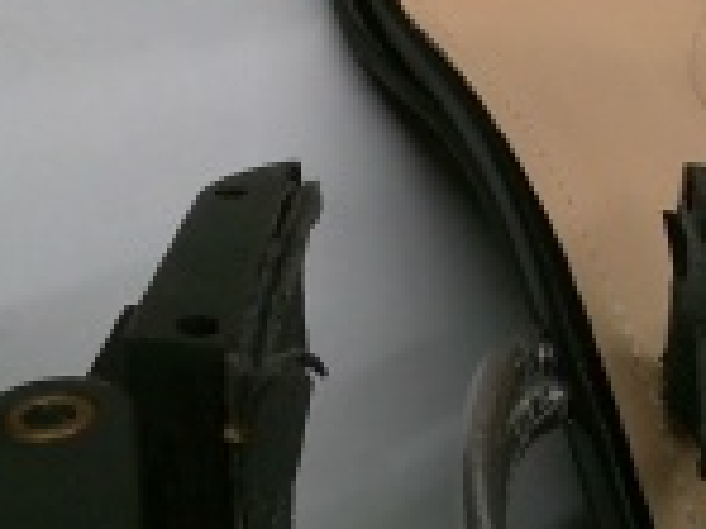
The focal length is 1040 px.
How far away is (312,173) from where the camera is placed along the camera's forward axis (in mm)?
165

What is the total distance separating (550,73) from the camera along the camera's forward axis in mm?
155

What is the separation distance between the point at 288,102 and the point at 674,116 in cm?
6.2

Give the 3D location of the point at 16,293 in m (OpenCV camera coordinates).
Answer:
(-0.046, 0.004, 0.145)

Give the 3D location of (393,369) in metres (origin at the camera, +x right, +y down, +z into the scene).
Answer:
(0.006, 0.015, 0.153)

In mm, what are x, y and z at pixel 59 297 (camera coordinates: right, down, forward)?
(-40, 4, 146)

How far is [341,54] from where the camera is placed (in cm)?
17.8

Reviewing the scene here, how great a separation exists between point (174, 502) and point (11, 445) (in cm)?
1.4

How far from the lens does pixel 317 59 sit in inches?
6.94

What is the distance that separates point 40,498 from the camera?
6.4 cm

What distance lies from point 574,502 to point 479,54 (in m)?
0.07

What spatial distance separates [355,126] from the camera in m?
0.17

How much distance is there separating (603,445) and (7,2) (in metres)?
0.12

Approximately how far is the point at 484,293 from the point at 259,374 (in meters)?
0.09

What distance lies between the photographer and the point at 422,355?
0.15 metres

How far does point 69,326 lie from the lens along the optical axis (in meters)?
0.14

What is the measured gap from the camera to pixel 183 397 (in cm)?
7.5

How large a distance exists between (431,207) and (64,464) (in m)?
0.11
